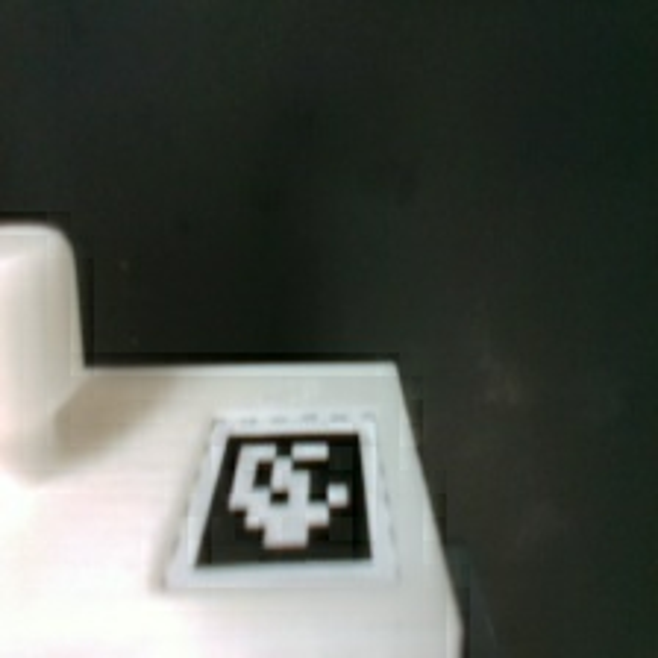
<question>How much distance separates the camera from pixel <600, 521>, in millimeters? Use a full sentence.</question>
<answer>Pixel <600, 521> is at a depth of 148 millimeters.</answer>
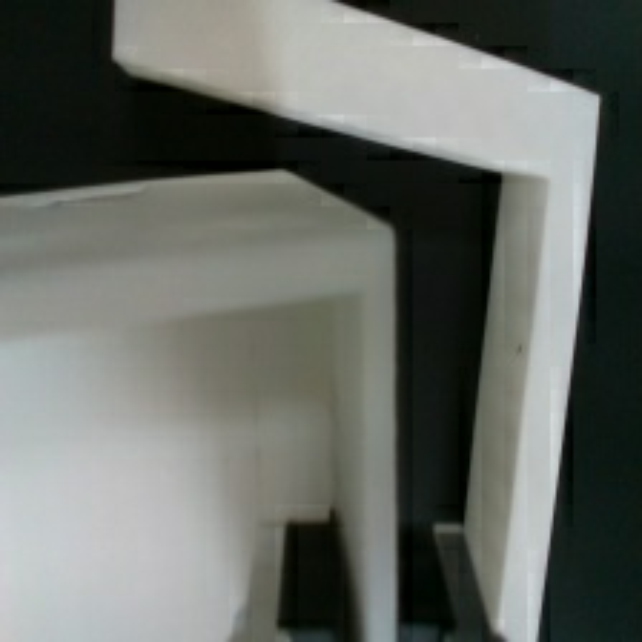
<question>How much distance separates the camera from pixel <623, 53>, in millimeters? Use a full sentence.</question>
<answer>Pixel <623, 53> is at a depth of 204 millimeters.</answer>
